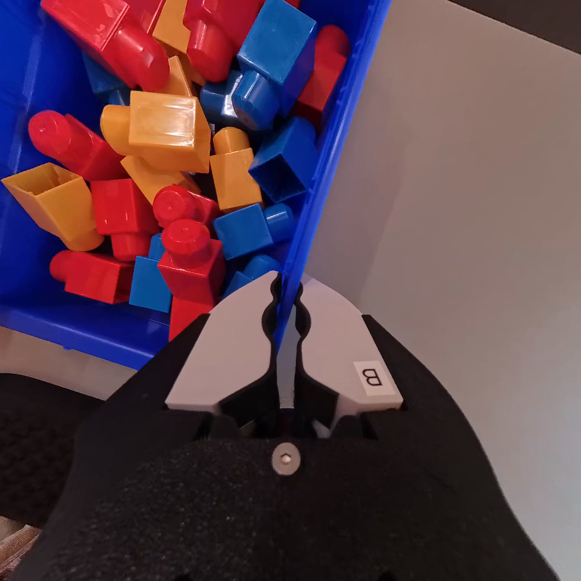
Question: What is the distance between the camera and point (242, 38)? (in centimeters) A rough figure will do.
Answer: approximately 15 centimeters

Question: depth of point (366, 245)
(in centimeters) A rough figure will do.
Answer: approximately 21 centimeters

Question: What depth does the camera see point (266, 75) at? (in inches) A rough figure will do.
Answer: approximately 5 inches

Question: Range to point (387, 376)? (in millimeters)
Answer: approximately 72 millimeters

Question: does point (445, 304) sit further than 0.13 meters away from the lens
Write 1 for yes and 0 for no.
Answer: 1

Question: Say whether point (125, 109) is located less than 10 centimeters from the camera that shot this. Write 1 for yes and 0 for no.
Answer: 0

